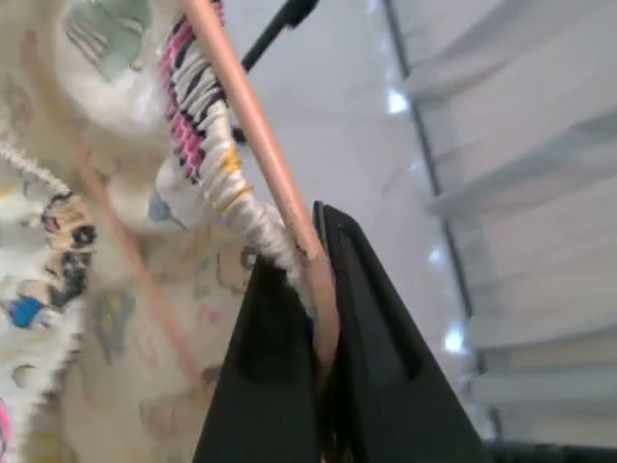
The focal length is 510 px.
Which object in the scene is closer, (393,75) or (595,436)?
(595,436)

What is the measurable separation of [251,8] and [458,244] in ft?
3.030

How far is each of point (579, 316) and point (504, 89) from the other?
0.635 m

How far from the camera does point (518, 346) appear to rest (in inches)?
54.35

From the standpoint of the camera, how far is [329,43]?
5.233 feet

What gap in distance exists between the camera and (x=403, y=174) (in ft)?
5.236

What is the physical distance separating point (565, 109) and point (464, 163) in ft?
1.046

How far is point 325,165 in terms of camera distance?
144.6 cm

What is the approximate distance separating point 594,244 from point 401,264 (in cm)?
47.5

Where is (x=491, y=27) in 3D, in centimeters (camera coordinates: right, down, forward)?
(50.1, -56.2, 145.3)

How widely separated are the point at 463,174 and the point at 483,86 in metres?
0.258

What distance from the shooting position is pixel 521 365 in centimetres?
138.2

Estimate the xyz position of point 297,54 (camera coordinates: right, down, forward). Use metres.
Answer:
(-0.036, -0.521, 1.511)

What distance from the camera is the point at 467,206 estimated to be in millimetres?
1534

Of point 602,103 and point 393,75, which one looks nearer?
point 602,103

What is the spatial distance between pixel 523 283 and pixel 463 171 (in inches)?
14.46

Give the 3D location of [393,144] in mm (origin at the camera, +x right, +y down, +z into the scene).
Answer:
(259, -269, 1612)

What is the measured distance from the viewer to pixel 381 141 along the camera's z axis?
1588 mm

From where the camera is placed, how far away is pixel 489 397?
4.616 feet

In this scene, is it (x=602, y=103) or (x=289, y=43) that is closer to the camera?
(x=602, y=103)

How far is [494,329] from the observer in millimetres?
1446
